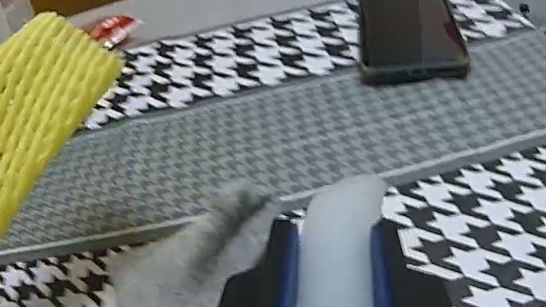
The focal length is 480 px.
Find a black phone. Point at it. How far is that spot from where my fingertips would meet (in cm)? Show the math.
Where the fingertips would meet: pixel (336, 242), depth: about 12.9 cm
Black phone: pixel (412, 39), depth: about 34.5 cm
Ahead = object depth - fingertip depth = 34.5 - 12.9 = 21.6 cm
Right of the fingertips: about 5.7 cm
Down from the fingertips: about -8.9 cm
Distance = sqrt(ahead^2 + right^2 + down^2) = sqrt(21.6^2 + 5.7^2 + (-8.9)^2) = 24.0 cm
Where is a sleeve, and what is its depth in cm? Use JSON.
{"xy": [22, 127], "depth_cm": 16.3}
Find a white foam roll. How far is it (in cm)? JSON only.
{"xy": [337, 282], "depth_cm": 11.7}
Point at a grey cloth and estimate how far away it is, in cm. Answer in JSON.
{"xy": [197, 255], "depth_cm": 20.5}
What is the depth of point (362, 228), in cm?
13.0
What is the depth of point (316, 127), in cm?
29.6
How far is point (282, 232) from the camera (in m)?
0.113
